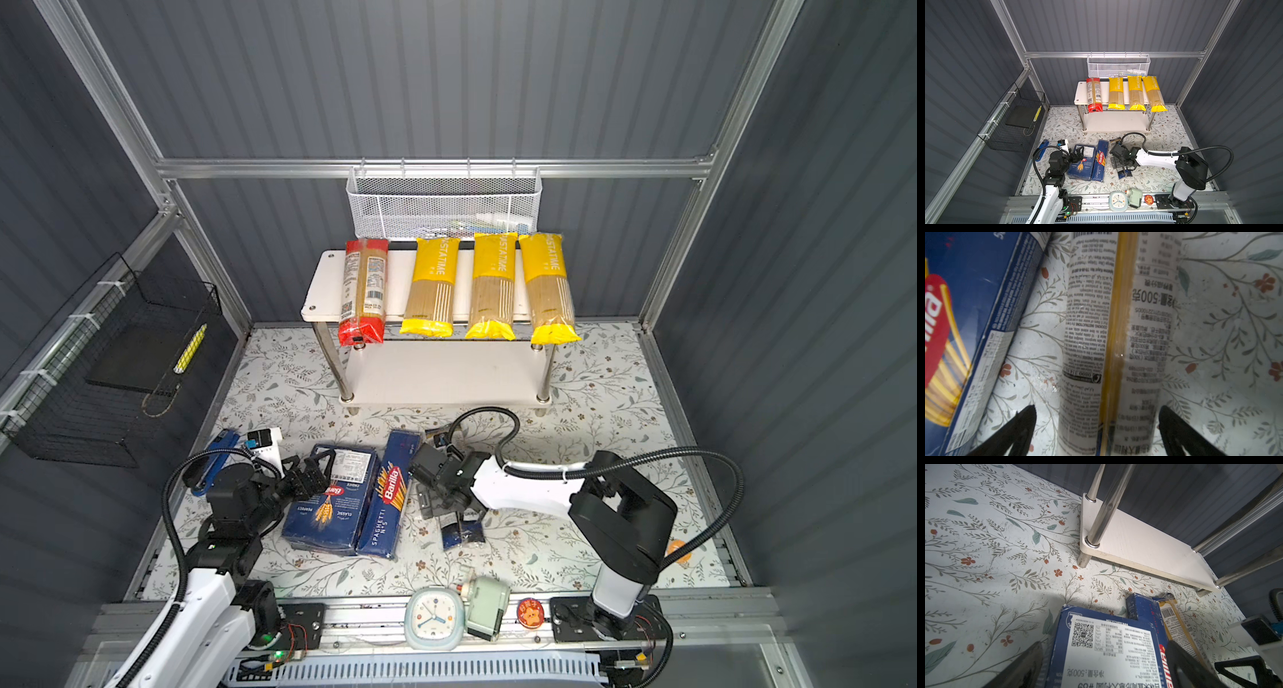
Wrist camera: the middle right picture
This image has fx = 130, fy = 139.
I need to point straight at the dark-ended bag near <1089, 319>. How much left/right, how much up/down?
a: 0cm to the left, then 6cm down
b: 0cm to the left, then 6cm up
b
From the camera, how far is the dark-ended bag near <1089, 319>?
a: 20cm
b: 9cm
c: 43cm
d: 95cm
b
